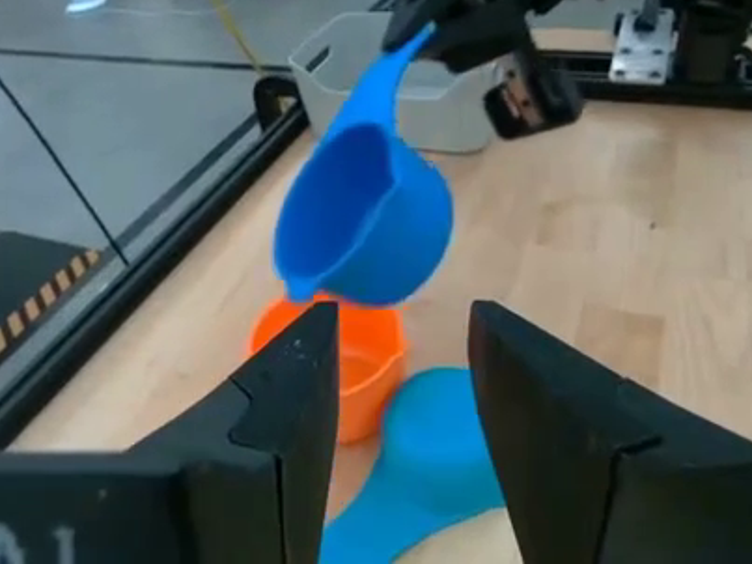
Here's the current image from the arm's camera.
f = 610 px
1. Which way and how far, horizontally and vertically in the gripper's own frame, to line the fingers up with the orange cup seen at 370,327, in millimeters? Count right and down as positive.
[2, 111]
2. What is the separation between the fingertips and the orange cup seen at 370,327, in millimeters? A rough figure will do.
234
